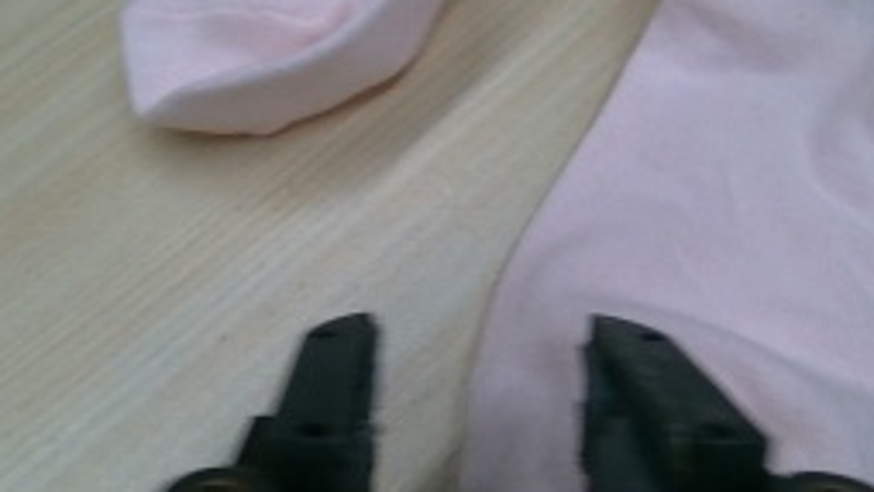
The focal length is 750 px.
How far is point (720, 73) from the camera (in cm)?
16.1
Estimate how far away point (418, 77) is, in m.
0.164
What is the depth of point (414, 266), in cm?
14.3
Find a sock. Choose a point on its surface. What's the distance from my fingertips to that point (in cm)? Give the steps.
Where the fingertips would meet: pixel (480, 390), depth ≈ 11.4 cm
Sock: pixel (266, 32), depth ≈ 15.1 cm
Ahead = object depth − fingertip depth = 15.1 − 11.4 = 3.7 cm
Right of the fingertips ≈ -4.0 cm
Down from the fingertips ≈ -7.0 cm
Total distance = √(ahead² + right² + down²) = √(3.7² + (-4.0)² + (-7.0)²) = 8.9 cm
